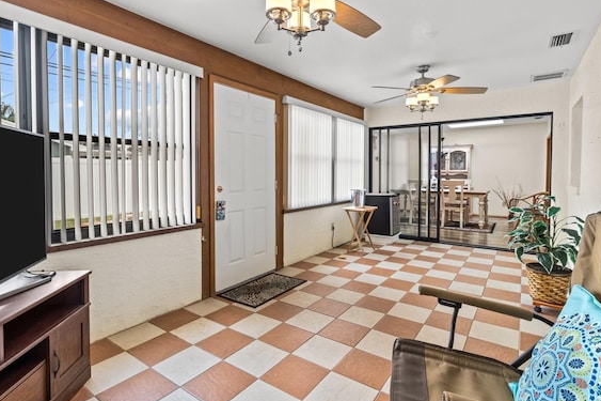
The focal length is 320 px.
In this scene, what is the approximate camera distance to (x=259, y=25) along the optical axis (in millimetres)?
2774

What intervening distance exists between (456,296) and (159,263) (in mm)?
2356

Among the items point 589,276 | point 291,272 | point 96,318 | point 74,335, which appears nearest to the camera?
point 589,276

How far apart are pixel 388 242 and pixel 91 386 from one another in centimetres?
483

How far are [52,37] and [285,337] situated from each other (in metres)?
2.71

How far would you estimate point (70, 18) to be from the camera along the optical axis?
2187 mm

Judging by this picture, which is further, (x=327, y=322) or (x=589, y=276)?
(x=327, y=322)

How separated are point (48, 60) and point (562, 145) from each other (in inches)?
232

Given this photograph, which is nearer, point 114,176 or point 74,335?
point 74,335

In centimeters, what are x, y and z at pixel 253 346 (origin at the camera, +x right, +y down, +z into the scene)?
(-35, 107, 237)

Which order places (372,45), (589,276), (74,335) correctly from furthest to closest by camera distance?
1. (372,45)
2. (74,335)
3. (589,276)

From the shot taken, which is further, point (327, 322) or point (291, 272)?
point (291, 272)

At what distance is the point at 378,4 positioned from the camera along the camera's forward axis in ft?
7.98

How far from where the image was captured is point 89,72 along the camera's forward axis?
90.7 inches

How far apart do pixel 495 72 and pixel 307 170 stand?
2818mm

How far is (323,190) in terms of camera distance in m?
5.23

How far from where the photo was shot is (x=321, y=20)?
1709 mm

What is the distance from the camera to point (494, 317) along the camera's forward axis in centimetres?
285

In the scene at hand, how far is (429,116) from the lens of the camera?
225 inches

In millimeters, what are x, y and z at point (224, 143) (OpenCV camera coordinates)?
(-808, -605, 3370)

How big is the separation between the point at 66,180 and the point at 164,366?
1.45 metres

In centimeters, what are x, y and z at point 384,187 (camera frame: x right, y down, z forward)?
(173, -27, 655)

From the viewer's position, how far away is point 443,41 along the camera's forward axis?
3111 millimetres
